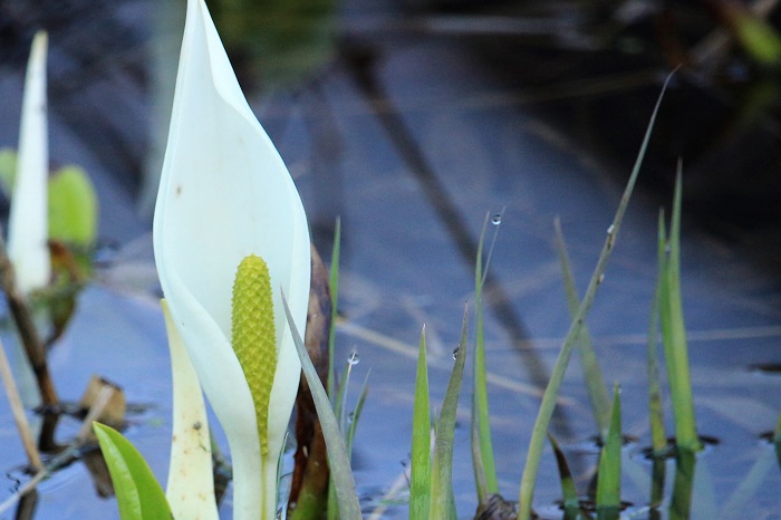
How much is the width of the white skunk cabbage flower at x=30, y=181 (cm)? No need to be exact. Answer in JSON.
=> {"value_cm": 2}
The white skunk cabbage flower at x=30, y=181 and the yellow flower spike at x=254, y=337: distance (cm)? No need to be exact. Answer in JSON.
=> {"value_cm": 37}
What's the distance between the clump of grass at x=676, y=330 and the blade of grass at x=481, y=385 (cm)? No need to be exact. Answer in JSON.
=> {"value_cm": 11}
Can you tell me whether the white skunk cabbage flower at x=30, y=181 or the blade of grass at x=481, y=385 is the bigger object? Answer in JSON.
=> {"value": "white skunk cabbage flower"}
Seen from the camera, which is farther off, the white skunk cabbage flower at x=30, y=181 or the yellow flower spike at x=254, y=337? Answer in JSON.
=> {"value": "white skunk cabbage flower"}
